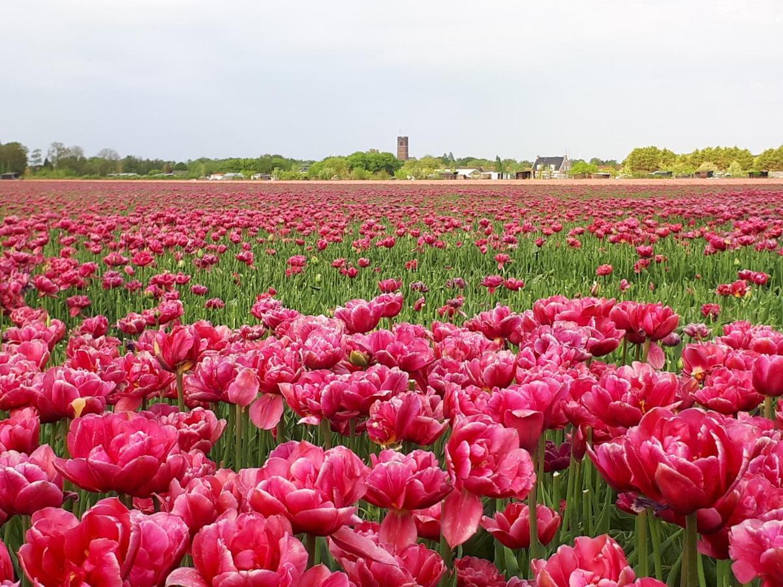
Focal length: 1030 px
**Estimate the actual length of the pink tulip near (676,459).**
10.0 cm

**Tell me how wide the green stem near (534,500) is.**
0.7 cm

